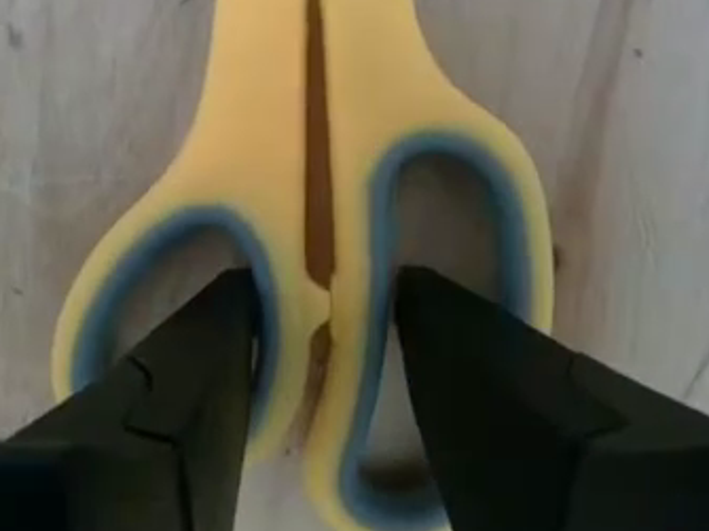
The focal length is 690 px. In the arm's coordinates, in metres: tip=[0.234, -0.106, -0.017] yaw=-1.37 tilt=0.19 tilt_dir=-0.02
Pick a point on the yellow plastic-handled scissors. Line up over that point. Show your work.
Yellow plastic-handled scissors: pixel (303, 185)
Where the gripper would land: (320, 289)
Error right in the image: about -0.004 m
Error up in the image: about 0.019 m
Image right, in the arm's axes = (cos(yaw), sin(yaw)) = (cos(-1.37), sin(-1.37)) = (0.199, -0.980)
Image up, in the arm's axes = (-sin(yaw), cos(yaw)) = (0.980, 0.199)
Move = error right * image right + error up * image up = -0.004 * (0.199, -0.980) + 0.019 * (0.980, 0.199) = (0.018, 0.008) m
Target = tip + move = (0.234, -0.106) + (0.018, 0.008) = (0.252, -0.098) m
Length of the move = sqrt(0.018^2 + 0.008^2) = 0.01970 m
Lined up before the move (within 0.02 m)? 0.01970 < 0.02, so yes
